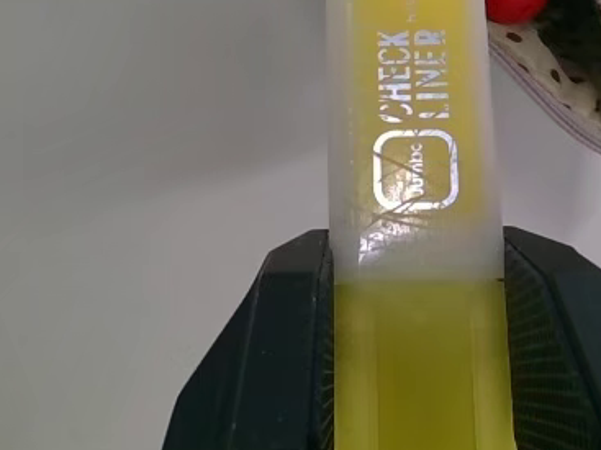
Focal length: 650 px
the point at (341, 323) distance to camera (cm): 9
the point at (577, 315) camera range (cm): 7
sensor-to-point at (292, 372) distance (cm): 7
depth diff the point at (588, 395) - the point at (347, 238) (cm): -3
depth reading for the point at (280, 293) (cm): 8
